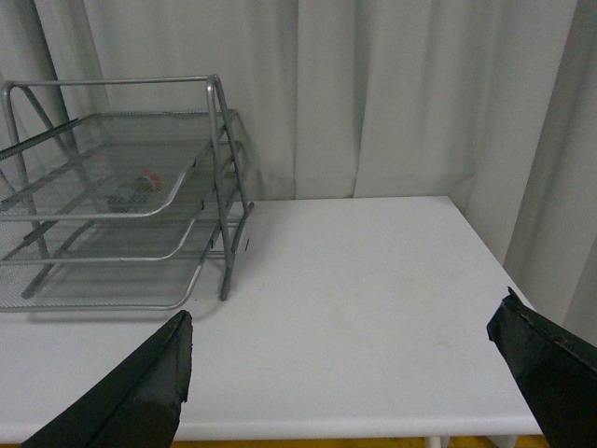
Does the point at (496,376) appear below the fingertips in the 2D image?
yes
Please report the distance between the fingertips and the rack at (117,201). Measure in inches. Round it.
16
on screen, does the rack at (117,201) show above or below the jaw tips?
above
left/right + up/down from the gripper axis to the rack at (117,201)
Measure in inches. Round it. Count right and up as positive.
[-9, -5]
